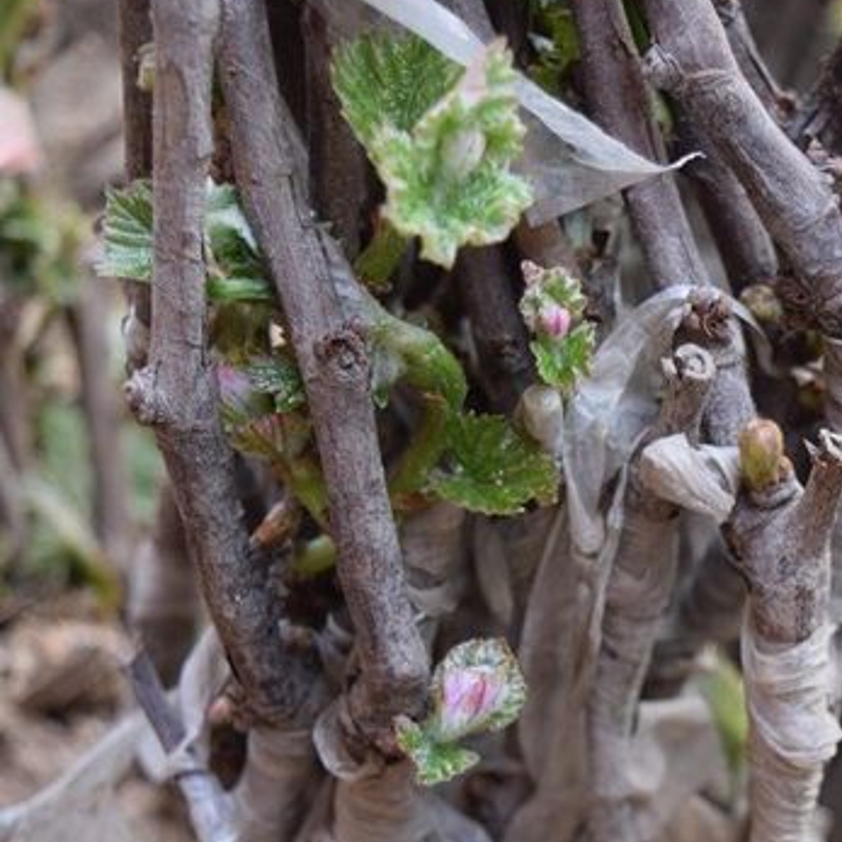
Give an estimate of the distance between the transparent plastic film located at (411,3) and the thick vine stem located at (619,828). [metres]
~0.15 m

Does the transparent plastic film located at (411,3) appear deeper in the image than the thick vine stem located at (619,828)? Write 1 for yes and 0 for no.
0

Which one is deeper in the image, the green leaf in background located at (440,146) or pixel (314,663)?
pixel (314,663)

